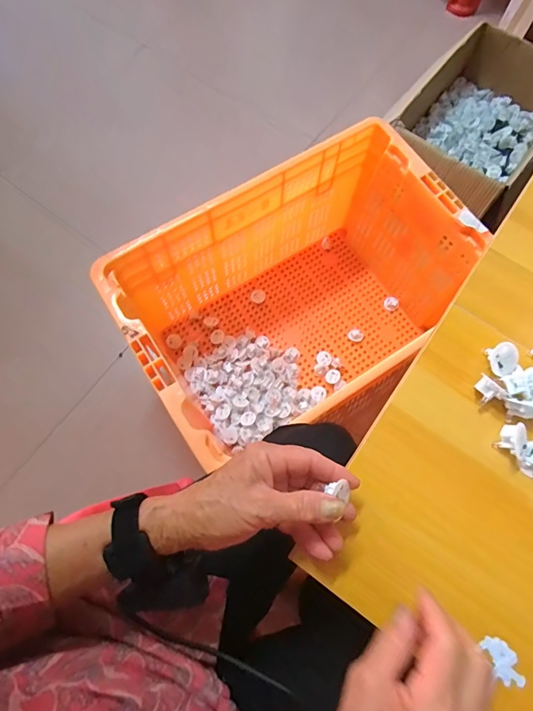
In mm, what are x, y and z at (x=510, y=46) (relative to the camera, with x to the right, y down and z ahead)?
(621, -786, 1054)

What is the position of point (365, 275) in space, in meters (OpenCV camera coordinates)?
(0.237, -0.193, 0.996)

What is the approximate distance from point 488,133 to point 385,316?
0.607 m

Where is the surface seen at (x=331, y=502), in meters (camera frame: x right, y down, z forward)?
(0.049, 0.109, 0.309)

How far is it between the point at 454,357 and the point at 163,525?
30.7cm

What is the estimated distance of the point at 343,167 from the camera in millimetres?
812

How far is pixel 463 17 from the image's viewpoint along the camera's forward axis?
1.259m

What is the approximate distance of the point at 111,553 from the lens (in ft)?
1.007

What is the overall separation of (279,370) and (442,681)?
2.221ft

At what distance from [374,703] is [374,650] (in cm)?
3.6

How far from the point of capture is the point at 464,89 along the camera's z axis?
1140mm

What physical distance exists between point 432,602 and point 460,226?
0.600 metres

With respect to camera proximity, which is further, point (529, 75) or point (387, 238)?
point (529, 75)

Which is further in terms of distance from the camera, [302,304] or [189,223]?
[302,304]

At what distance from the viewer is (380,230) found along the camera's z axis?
0.883 metres

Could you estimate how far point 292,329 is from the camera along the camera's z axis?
0.946 m

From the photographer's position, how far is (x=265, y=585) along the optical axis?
448 millimetres

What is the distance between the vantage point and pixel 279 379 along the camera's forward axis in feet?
2.902

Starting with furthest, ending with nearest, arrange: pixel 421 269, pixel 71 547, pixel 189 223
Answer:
pixel 421 269 > pixel 189 223 > pixel 71 547

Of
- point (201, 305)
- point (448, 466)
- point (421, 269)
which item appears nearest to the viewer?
point (448, 466)

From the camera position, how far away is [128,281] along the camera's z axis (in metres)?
0.716

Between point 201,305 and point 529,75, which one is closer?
point 201,305

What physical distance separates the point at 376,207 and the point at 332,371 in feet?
1.156
